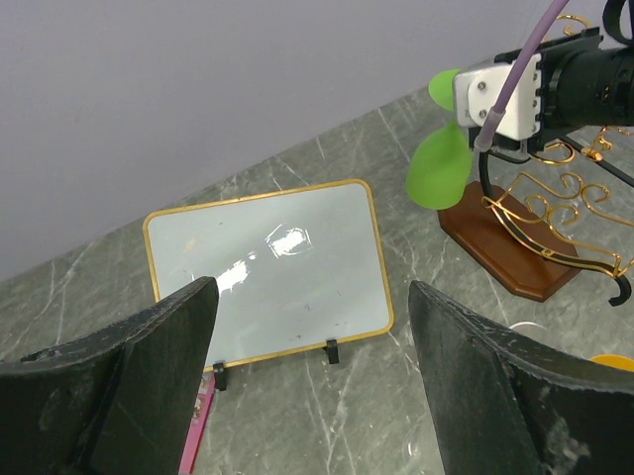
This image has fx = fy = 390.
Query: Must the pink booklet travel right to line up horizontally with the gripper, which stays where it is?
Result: Yes
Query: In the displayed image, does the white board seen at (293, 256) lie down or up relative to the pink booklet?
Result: up
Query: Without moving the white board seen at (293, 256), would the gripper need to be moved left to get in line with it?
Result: Yes
